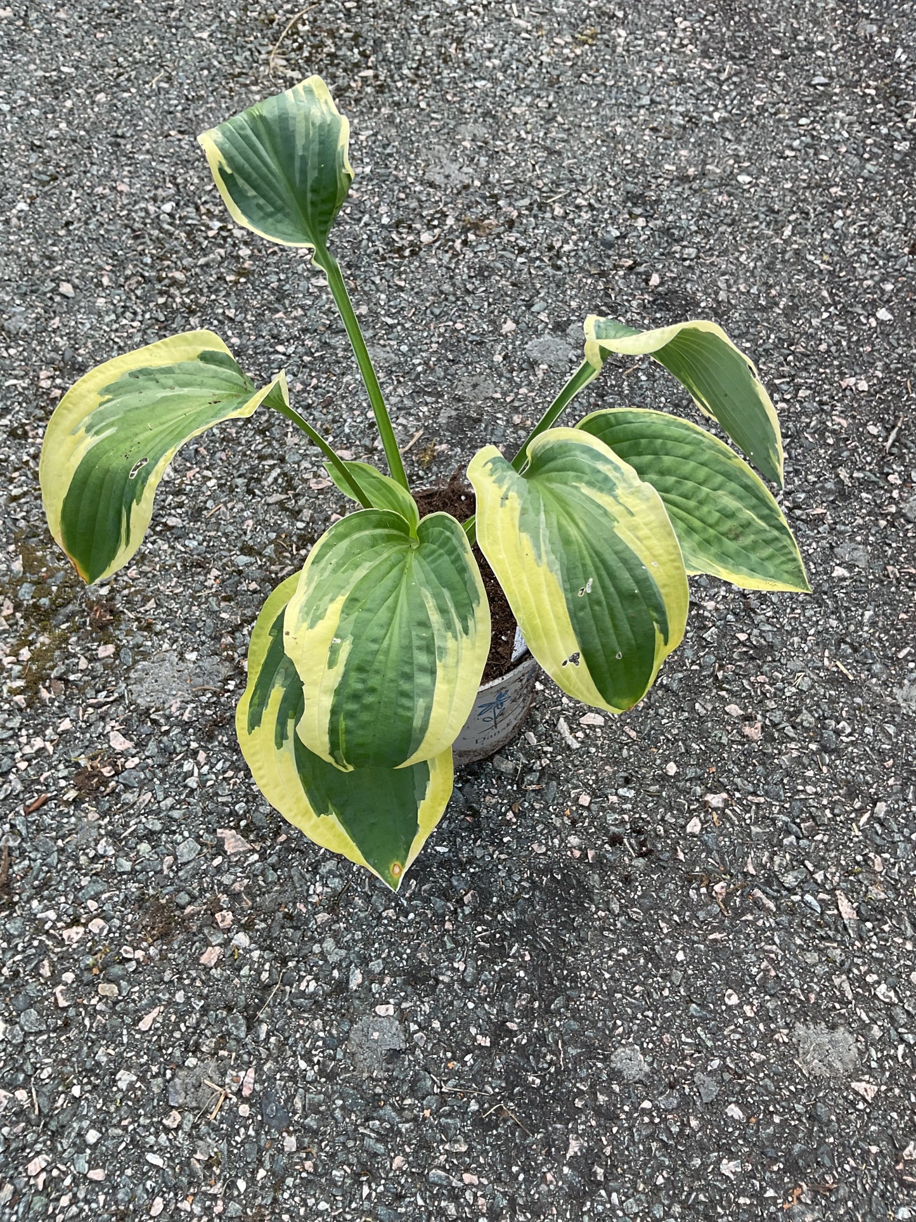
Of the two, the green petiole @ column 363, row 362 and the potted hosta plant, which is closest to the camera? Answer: the potted hosta plant
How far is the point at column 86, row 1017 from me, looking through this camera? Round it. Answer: about 0.86 metres
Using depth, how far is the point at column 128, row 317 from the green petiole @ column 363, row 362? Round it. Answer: about 0.44 metres
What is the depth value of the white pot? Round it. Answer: about 0.86 metres
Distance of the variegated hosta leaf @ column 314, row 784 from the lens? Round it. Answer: about 0.76 metres
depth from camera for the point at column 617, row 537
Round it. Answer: about 0.66 metres
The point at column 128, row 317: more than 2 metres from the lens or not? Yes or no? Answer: no
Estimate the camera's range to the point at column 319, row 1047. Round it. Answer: about 0.85 metres
